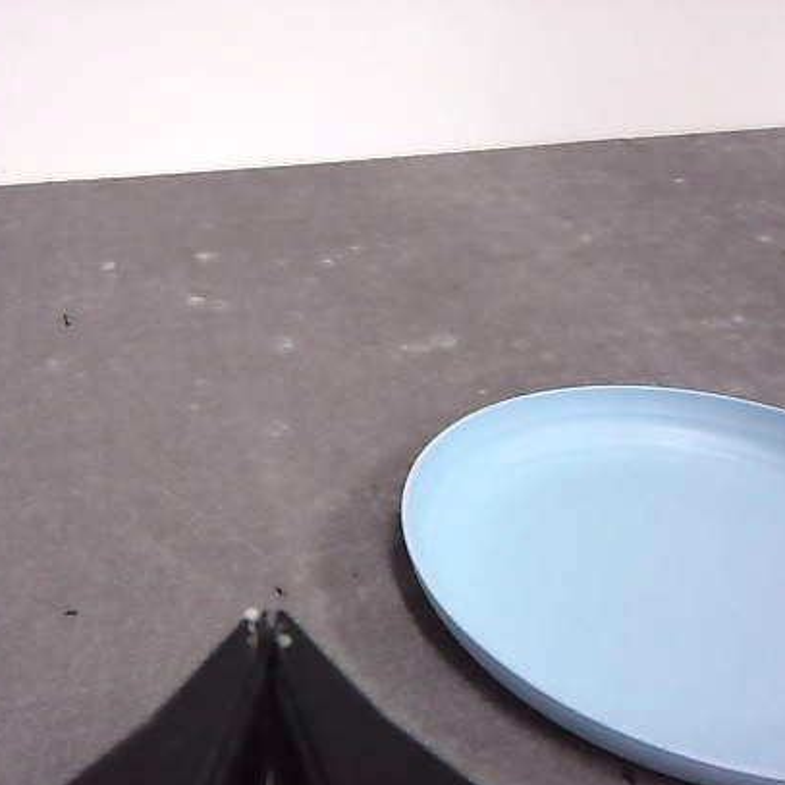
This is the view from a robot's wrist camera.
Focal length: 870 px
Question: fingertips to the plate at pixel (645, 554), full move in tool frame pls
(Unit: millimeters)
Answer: 137 mm to the right / 70 mm down / 172 mm forward

